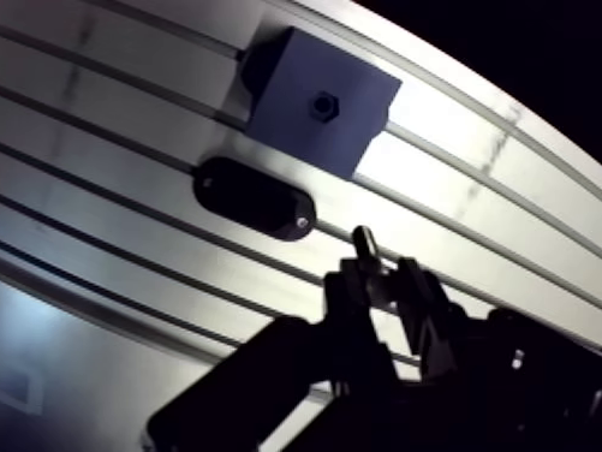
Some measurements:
The black oval holder at <255, 197> — depth, in centimeters? Format: JSON
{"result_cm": 36.2}

please estimate depth for the spot at <562, 197>
I need it in centimeters. Format: JSON
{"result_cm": 38.5}

I'm trying to figure out if the spot at <17, 416> or the spot at <494, 90> is closer to the camera. Which? Format: JSON
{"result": "spot at <494, 90>"}

If you measured from the camera, would the spot at <435, 292> or the spot at <99, 298> be closer? Format: JSON
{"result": "spot at <435, 292>"}

Tell me how far into the scene the spot at <57, 335> sits, measured from the camera. I need it in centimeters. Format: JSON
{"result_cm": 41.6}

Estimate depth: the spot at <117, 47>. I need it in centimeters. Format: JSON
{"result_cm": 31.7}

